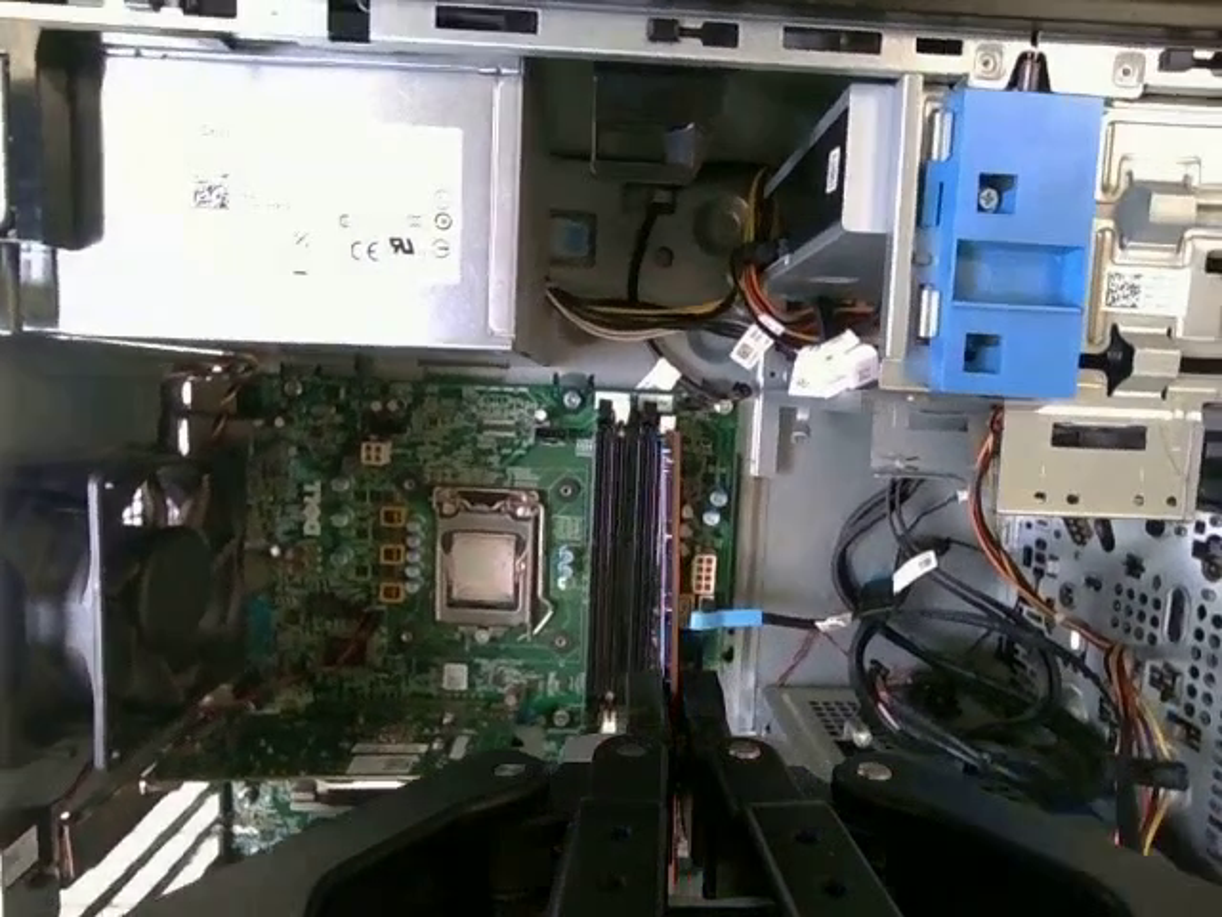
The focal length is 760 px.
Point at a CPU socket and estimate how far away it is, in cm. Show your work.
Pixel: (489, 526)
Endpoints: (488, 490), (493, 627)
Apparent size = sqrt((493 - 488)^2 + (627 - 490)^2) = 137 px
Physical size: about 6.6 cm
Depth = focal length * physical size / apparent size = 760 * 6.6 / 137 = 36.6 cm
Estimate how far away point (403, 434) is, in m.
0.359
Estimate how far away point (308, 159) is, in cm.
20.9
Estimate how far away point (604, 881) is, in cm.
7.8
